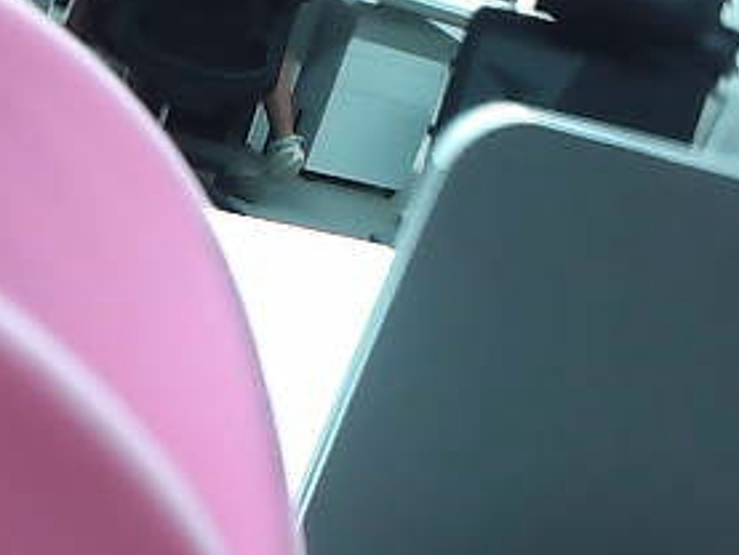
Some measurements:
Question: The surface at x=537, y=409 is how far from the camera, in inches?
Answer: roughly 25.4 inches

Question: The surface at x=692, y=377 is how far from the camera, in inches?
Answer: roughly 26.2 inches

Question: The surface at x=228, y=57 is how far from the camera, in inches?
Answer: roughly 122.6 inches

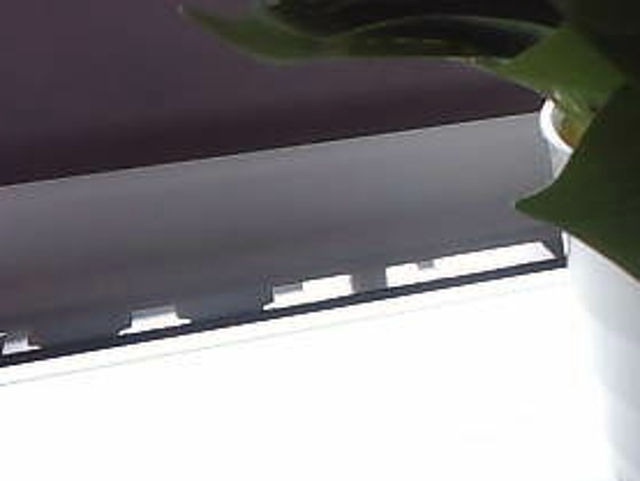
Question: The surface at x=597, y=334 is how far from the camera, in inches?
Answer: roughly 12.7 inches

Question: The surface at x=239, y=206 is how far from the camera, in inches?
Answer: roughly 23.3 inches

Question: The surface at x=234, y=396 is how far from the camera, in inches?
Answer: roughly 17.8 inches

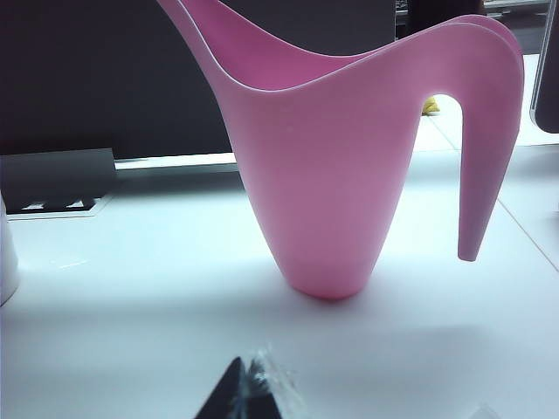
Question: The surface at x=39, y=44 is how far from the camera, in inches?
Answer: roughly 21.9 inches

Question: The surface at x=392, y=285 is how far from the camera, in inches?
Answer: roughly 14.2 inches

Question: The surface at x=468, y=365 is how far from the camera, in inches?
Answer: roughly 10.9 inches

